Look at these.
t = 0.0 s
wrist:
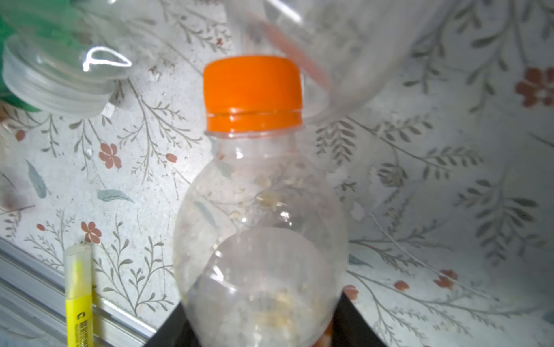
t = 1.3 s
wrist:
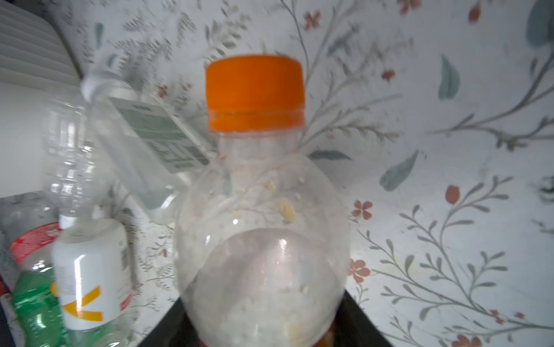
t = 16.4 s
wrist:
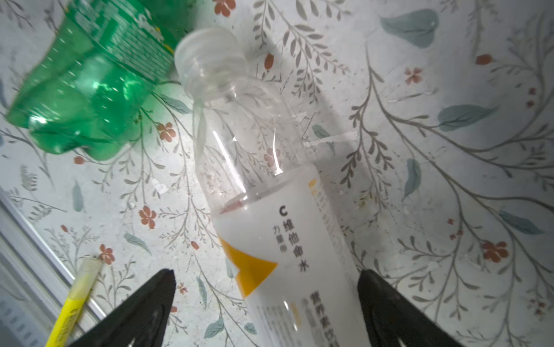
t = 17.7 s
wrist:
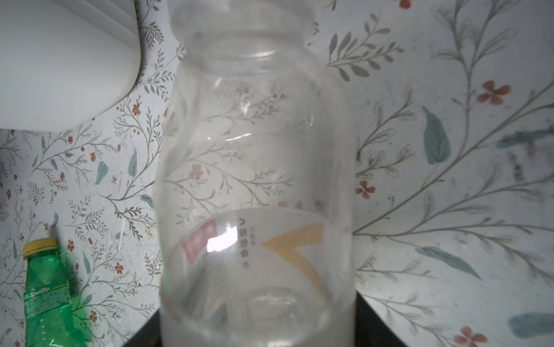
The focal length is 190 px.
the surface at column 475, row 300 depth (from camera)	11.7 cm
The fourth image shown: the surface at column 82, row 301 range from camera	26.7 cm
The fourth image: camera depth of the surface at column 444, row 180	12.1 cm
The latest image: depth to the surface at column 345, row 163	14.2 cm
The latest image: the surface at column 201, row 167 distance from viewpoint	18.6 cm
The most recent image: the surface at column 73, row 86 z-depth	17.6 cm
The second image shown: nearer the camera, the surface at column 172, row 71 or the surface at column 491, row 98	The surface at column 491, row 98
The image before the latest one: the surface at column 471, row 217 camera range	13.0 cm
